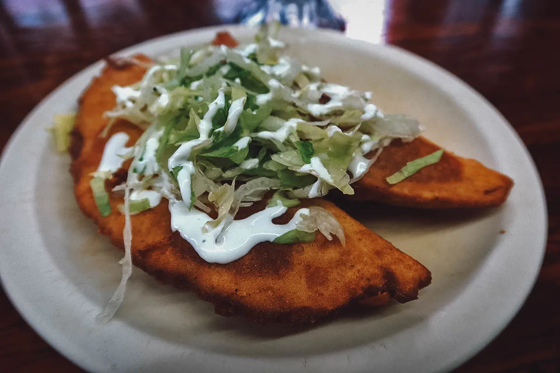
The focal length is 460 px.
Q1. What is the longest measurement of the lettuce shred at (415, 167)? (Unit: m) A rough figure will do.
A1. 0.03 m

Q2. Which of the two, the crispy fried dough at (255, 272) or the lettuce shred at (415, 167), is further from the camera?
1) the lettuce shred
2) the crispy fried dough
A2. 1

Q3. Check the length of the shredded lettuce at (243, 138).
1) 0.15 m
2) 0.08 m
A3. 1

